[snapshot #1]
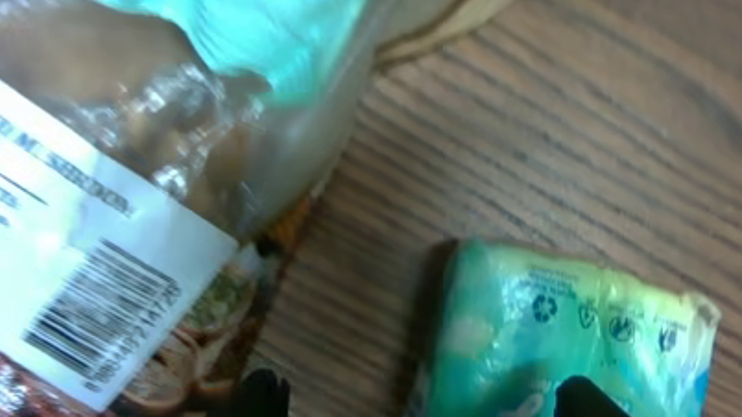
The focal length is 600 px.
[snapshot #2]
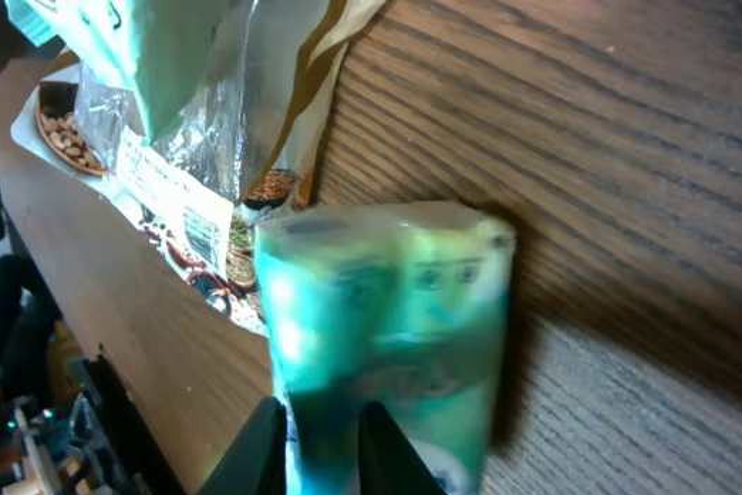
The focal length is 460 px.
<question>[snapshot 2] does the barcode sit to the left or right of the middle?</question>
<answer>left</answer>
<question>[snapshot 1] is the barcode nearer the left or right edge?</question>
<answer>left</answer>
